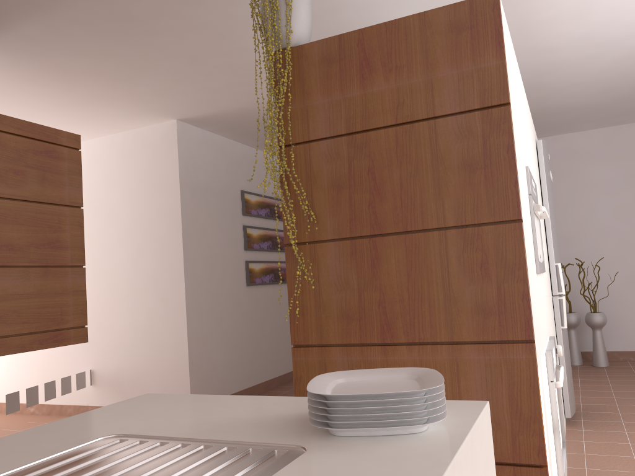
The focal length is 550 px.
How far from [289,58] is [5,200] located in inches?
63.7

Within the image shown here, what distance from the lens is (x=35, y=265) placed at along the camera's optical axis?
2.86m

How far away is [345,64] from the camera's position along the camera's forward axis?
213 cm

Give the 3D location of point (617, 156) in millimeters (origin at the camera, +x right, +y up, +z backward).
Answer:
(3224, 875, -5901)

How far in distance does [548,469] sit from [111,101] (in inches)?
146

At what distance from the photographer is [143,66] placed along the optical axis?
11.5ft

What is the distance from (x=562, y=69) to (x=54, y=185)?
3584mm

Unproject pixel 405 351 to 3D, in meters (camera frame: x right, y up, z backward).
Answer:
(0.32, -0.41, -1.98)

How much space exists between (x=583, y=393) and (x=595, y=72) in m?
2.54

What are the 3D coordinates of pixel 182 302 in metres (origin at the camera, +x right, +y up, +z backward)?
(-1.11, -0.53, -4.52)

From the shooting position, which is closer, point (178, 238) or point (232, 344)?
point (178, 238)

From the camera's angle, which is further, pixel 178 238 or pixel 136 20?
pixel 178 238

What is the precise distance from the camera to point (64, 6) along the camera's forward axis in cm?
273

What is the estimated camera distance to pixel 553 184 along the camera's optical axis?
20.2 feet

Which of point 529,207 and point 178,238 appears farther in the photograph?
point 178,238

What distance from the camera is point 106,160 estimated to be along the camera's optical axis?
4941mm

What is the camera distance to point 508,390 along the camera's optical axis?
183cm

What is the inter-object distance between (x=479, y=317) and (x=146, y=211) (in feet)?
11.6

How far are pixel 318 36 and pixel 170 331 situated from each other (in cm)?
266

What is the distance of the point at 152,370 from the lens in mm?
4618

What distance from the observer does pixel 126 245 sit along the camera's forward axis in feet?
15.7

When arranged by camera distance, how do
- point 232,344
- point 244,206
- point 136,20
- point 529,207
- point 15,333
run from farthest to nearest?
1. point 244,206
2. point 232,344
3. point 136,20
4. point 15,333
5. point 529,207

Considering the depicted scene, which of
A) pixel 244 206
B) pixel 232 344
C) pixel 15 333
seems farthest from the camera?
pixel 244 206
